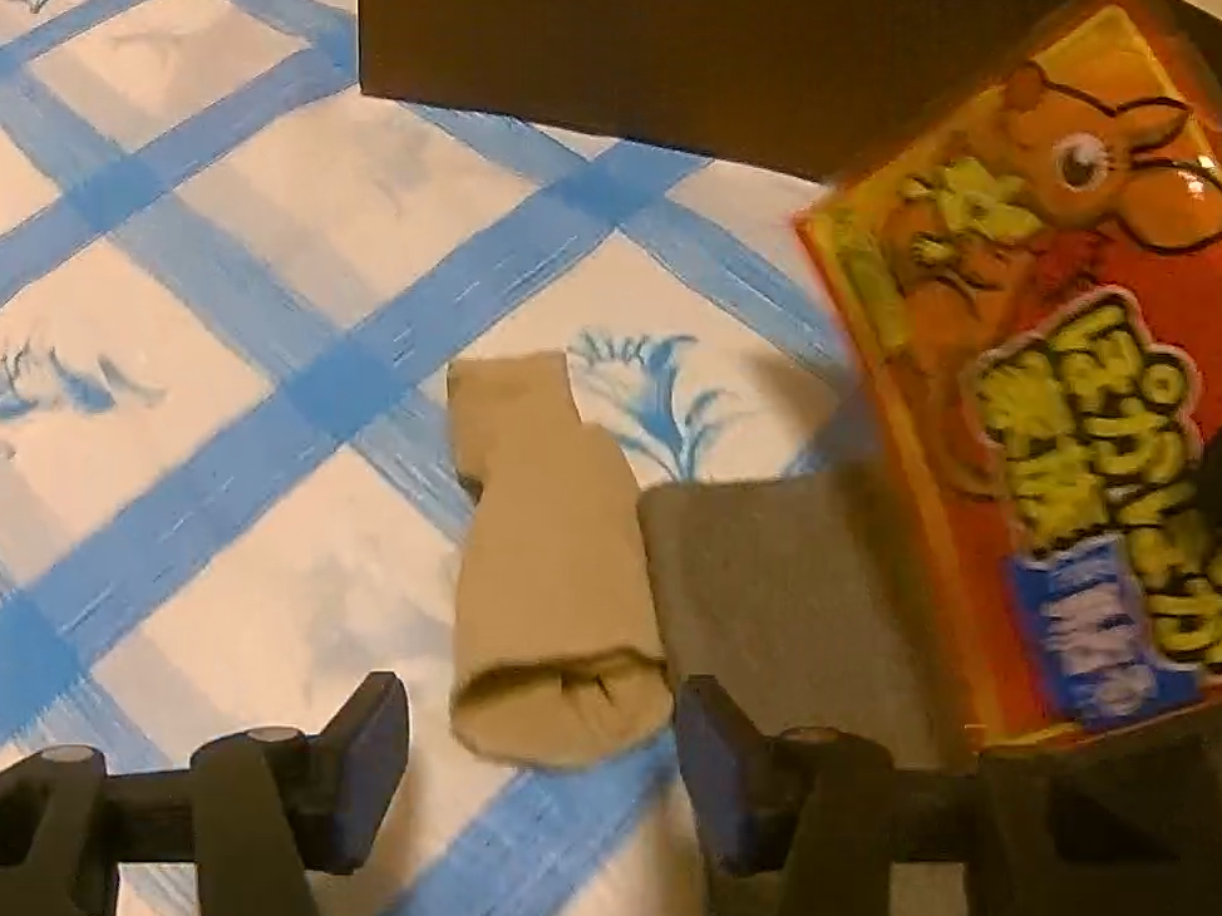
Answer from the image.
**Which is narrower in reality: the printed packet seen at (1059, 282) or the beige sock seen at (557, 629)?**
beige sock

**in this photo, which way does the printed packet seen at (1059, 282) have to slide to end up at the beige sock seen at (557, 629): right or left?**
left

**In the image, should the beige sock seen at (557, 629) move up or down to reach the printed packet seen at (1059, 282)?**
up

